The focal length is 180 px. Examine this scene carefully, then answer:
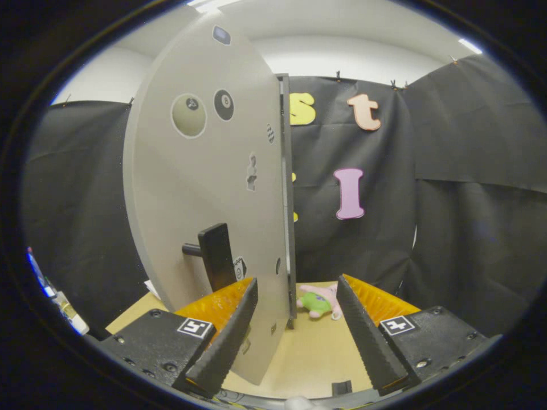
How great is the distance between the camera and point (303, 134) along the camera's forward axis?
3.021 ft

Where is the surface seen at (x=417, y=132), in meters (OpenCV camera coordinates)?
(0.817, -0.490, 0.726)

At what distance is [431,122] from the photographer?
0.596m

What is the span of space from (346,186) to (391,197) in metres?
0.286

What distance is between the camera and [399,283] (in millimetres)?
937

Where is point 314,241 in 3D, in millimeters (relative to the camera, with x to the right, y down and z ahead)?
(232, 236, 1007)

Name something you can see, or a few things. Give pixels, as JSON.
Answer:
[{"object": "cabinet door", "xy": [205, 188]}]

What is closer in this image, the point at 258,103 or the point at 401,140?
the point at 258,103

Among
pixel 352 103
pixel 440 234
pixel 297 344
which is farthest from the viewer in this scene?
pixel 352 103

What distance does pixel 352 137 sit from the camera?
2.878 feet

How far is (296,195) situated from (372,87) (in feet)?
3.080

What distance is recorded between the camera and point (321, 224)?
0.987 metres

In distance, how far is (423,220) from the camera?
788 millimetres

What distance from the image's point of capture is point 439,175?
635 mm

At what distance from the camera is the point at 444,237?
61.2 cm

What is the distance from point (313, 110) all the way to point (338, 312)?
1151mm

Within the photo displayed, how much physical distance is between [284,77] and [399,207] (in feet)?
3.142

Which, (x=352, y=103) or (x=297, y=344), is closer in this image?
(x=297, y=344)
